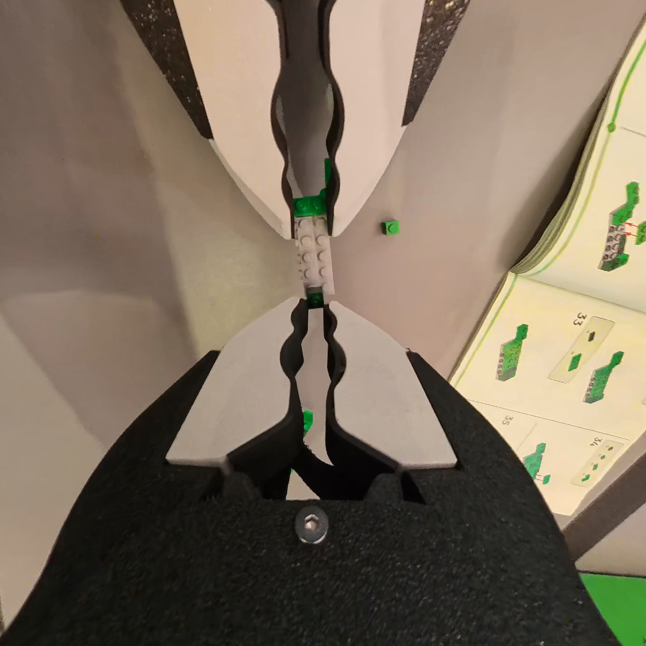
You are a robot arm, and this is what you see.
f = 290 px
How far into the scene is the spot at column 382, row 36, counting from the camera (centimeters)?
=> 8.4 centimeters.
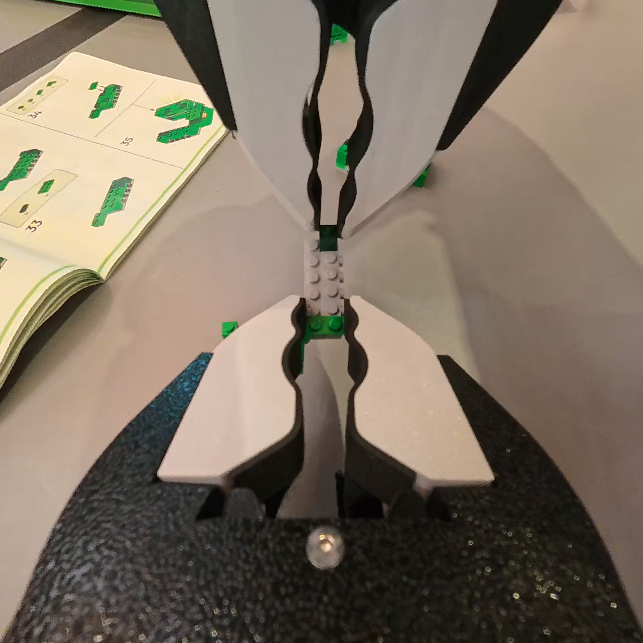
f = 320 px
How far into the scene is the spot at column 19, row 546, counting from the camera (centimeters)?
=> 13.4 centimeters.
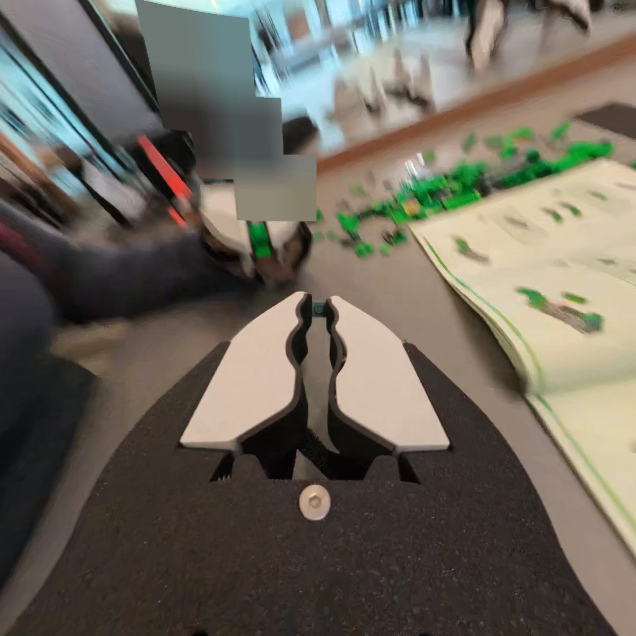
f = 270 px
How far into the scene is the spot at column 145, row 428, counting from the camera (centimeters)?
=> 6.6 centimeters.
